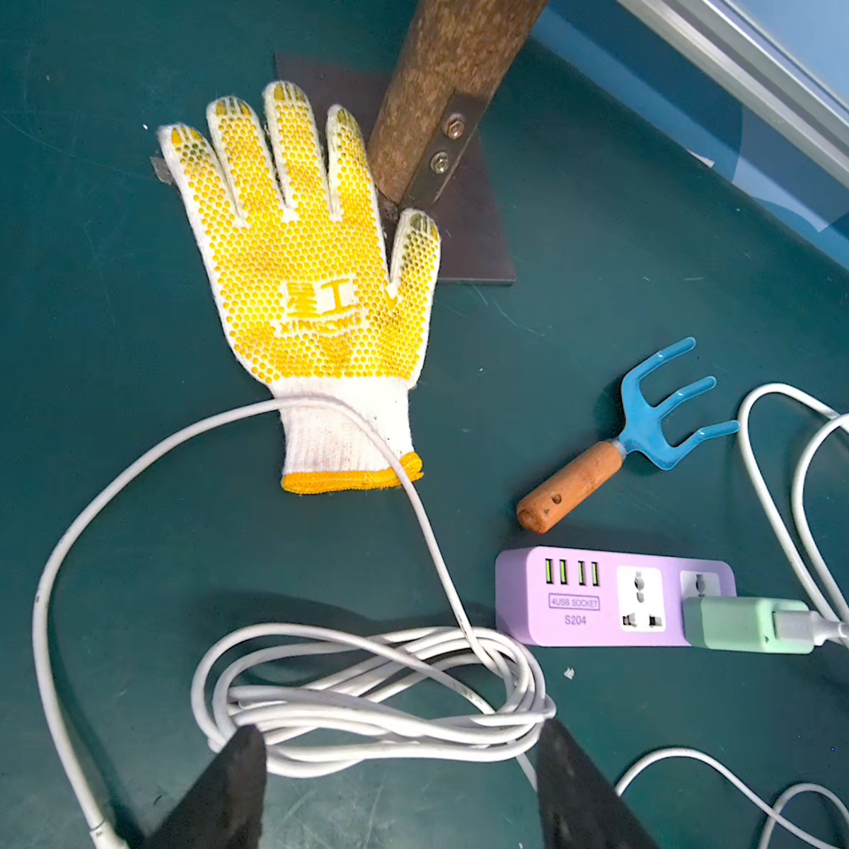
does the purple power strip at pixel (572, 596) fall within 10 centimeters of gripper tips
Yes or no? no
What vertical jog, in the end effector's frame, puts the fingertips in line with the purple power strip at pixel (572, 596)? down: 8.5 centimeters
